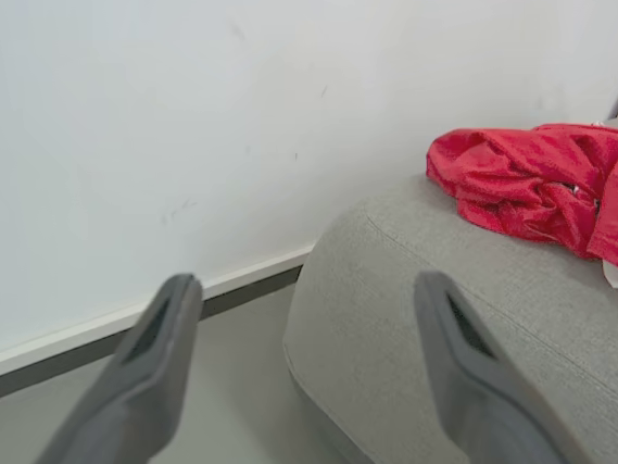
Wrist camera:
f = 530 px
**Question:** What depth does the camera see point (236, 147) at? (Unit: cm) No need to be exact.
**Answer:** Around 70 cm.

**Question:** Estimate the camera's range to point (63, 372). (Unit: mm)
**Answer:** It's 688 mm away.

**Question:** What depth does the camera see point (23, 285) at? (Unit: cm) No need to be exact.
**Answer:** About 59 cm from the camera.

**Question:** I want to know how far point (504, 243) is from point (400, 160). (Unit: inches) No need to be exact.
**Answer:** Best guess: 20 in.

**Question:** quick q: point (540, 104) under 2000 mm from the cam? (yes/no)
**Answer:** Yes

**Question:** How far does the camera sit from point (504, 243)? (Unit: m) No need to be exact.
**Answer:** 0.49 m from the camera.

